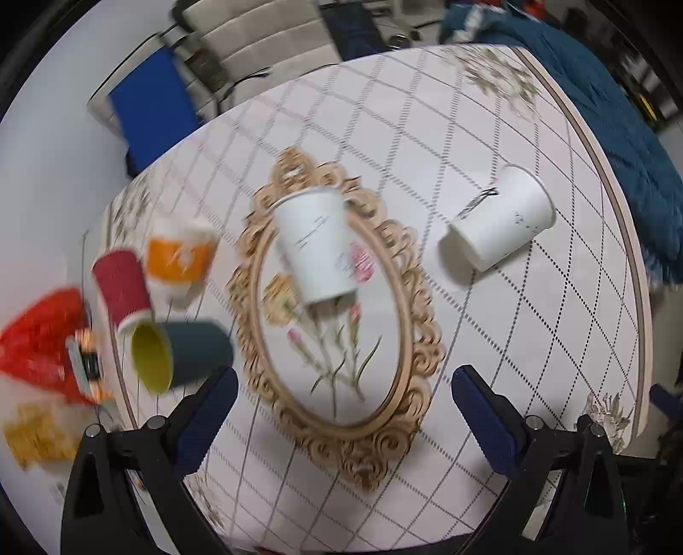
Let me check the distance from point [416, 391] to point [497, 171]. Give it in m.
0.248 m.
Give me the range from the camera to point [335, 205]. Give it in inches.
8.1 in.
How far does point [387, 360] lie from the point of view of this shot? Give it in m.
0.241 m.
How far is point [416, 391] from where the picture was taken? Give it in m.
0.233 m.
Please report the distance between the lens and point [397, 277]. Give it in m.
0.244 m.
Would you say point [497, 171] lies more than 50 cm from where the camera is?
No.
